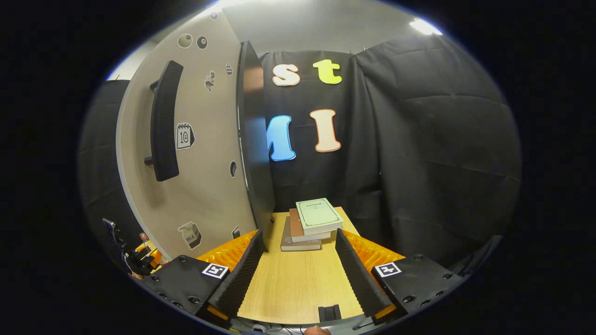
Depth order question: does the surface at (x=289, y=202) come after the surface at (x=264, y=138) going away from the camera? (yes/no)
Yes

How far would I have to move to get from the surface at (x=289, y=202) to the surface at (x=264, y=138) in a straight line?
Around 47.3 centimeters

What's the distance from my viewpoint to the surface at (x=293, y=279)?
Around 34.8 centimeters

What distance separates the surface at (x=405, y=214) from the camera?
Around 61.8 centimeters

